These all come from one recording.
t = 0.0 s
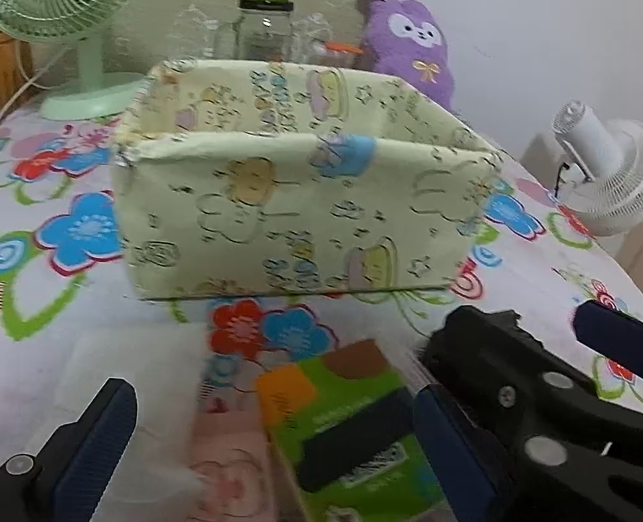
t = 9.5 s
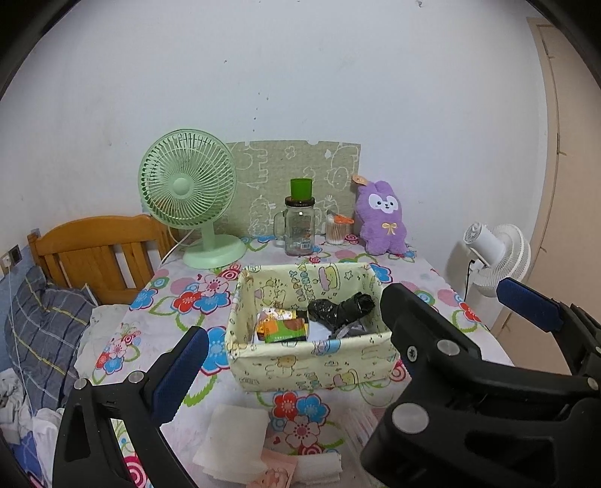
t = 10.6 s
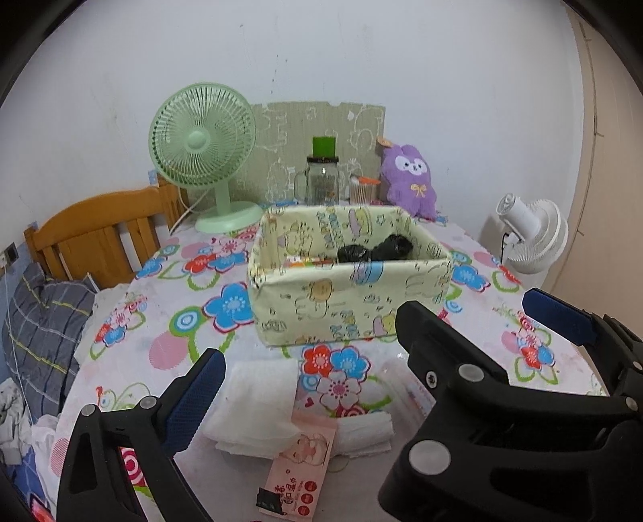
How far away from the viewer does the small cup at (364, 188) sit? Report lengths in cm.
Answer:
58.7 centimetres.
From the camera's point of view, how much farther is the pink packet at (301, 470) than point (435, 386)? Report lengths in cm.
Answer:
7.9 centimetres.
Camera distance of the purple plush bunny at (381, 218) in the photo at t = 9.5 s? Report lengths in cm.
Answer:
57.8 centimetres.
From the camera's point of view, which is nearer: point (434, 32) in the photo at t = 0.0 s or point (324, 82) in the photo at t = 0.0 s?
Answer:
Point (324, 82) in the photo at t = 0.0 s.
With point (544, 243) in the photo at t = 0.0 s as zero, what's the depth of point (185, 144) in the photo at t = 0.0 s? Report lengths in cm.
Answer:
-18.7 centimetres.
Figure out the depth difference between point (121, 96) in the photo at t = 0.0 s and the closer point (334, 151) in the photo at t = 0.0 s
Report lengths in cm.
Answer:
26.9 centimetres.
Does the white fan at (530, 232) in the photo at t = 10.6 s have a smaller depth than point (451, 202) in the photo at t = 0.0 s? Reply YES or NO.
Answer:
NO.
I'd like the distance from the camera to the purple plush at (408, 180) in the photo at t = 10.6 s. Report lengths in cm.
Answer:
54.9 centimetres.
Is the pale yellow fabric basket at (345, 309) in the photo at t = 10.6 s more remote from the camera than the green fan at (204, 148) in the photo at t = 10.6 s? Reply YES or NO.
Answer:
NO.
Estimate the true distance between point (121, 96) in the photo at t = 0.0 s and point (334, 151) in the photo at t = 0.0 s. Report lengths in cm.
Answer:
40.9 centimetres.
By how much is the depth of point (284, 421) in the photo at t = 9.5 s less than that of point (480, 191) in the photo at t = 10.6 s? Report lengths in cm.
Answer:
48.4 centimetres.
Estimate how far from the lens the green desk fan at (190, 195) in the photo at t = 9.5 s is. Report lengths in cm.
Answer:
39.7 centimetres.
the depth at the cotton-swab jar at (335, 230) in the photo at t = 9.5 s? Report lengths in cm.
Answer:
62.6 centimetres.
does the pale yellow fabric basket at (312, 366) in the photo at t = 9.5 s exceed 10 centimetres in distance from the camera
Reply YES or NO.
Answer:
YES.
